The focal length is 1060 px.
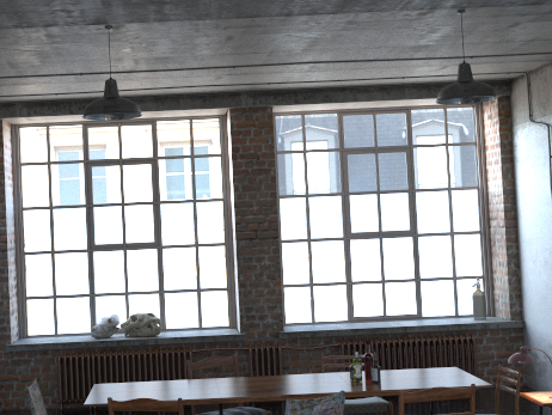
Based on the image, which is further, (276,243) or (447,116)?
(447,116)

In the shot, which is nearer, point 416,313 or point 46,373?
point 46,373

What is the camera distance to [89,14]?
5.93 m

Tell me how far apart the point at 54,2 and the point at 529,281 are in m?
9.26

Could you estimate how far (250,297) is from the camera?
13542mm

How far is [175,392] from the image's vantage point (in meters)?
8.39

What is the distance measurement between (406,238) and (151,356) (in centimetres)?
386

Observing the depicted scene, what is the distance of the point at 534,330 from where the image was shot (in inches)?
529

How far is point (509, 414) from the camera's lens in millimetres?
11924

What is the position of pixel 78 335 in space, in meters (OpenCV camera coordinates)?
(-2.64, 1.71, 14.03)

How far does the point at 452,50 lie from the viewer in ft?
36.5

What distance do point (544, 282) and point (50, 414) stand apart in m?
6.15

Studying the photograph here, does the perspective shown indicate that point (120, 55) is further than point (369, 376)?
Yes

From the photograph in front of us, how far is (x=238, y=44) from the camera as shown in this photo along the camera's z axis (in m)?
9.97

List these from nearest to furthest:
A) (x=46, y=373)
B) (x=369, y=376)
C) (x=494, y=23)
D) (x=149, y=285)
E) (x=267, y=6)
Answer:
(x=267, y=6)
(x=369, y=376)
(x=494, y=23)
(x=46, y=373)
(x=149, y=285)

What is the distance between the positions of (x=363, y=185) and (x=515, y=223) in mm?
2024

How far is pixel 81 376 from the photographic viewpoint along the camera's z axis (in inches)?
517

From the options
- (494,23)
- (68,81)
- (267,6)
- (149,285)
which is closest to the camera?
(267,6)

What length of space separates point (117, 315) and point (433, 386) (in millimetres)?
6511

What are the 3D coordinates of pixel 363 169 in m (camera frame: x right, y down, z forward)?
(1.18, -0.52, 14.50)

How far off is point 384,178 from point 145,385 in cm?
651

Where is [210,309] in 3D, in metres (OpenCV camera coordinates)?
(-0.88, 1.36, 14.27)

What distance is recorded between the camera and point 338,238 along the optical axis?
1442 centimetres
